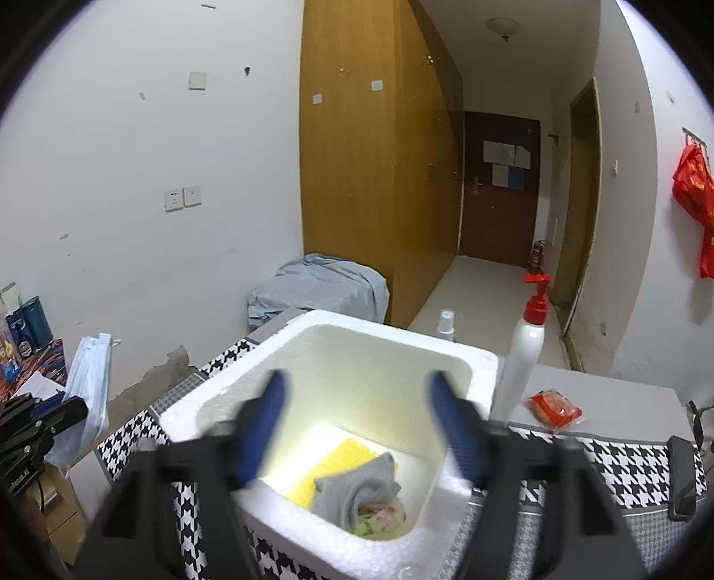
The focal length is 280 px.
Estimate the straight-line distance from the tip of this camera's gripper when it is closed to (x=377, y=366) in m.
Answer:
0.101

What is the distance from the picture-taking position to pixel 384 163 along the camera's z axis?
3.974 ft

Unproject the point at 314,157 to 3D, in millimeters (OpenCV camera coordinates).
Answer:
(-240, -822, 1366)

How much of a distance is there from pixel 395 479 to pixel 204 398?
0.191m

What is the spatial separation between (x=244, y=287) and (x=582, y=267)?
102.86 inches

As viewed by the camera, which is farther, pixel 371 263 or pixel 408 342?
pixel 371 263

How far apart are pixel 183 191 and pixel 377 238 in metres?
0.969

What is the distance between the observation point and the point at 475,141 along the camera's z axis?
289.6cm

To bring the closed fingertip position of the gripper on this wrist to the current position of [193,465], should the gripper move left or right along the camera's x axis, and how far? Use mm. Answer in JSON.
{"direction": "left", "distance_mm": 46}

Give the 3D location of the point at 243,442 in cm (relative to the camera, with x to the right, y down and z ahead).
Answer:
(-3.4, 4.2, 7.0)

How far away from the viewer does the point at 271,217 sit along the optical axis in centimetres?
134.9

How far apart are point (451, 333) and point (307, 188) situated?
1406 mm

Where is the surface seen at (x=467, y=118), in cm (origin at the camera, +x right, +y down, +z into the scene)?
(145.0, -246.4, 279.7)

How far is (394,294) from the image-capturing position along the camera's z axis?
1540mm

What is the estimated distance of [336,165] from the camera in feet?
4.358

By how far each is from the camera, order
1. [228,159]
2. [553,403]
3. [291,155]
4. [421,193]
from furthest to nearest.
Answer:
[421,193] > [291,155] > [228,159] > [553,403]

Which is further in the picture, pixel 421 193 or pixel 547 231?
pixel 547 231

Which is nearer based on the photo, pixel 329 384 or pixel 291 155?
pixel 329 384

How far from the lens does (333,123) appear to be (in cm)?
122.8

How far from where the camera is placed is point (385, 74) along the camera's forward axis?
3.245 ft

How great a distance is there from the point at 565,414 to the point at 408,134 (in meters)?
1.442

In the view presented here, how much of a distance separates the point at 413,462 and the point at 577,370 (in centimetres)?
169.7

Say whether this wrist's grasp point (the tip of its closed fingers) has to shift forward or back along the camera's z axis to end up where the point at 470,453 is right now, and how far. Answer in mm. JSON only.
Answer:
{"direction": "back", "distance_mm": 62}

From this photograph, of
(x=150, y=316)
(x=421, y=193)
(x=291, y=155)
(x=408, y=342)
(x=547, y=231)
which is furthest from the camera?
(x=547, y=231)

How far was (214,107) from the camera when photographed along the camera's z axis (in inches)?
32.84

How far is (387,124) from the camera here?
1112mm

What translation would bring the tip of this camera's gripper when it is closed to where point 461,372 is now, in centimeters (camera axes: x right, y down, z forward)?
(7.5, 1.4, 5.7)
